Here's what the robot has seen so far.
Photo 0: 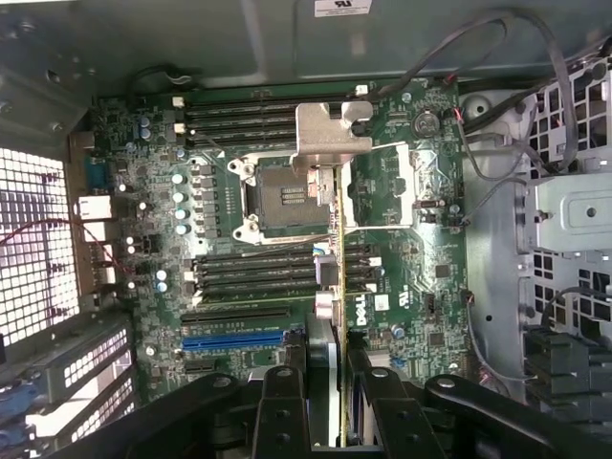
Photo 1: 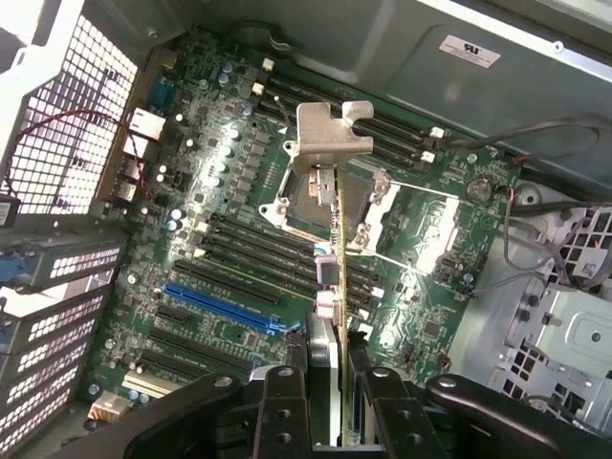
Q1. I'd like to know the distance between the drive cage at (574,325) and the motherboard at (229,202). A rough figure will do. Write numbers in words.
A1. twenty-six centimetres

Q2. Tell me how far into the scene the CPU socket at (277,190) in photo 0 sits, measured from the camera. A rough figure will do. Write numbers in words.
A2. thirty-one centimetres

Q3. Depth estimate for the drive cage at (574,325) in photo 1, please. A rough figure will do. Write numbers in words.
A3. twenty-four centimetres

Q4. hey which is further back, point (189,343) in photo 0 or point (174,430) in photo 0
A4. point (189,343) in photo 0

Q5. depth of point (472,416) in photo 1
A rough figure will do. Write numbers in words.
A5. ten centimetres

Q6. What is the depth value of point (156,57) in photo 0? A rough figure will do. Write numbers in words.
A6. twenty-five centimetres

